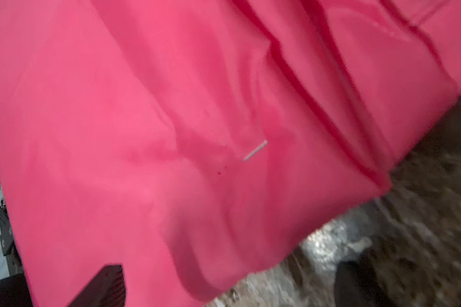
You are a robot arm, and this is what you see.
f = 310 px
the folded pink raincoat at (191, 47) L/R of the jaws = Left.
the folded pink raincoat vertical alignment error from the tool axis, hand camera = Up 6 centimetres.
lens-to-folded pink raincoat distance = 10 centimetres.
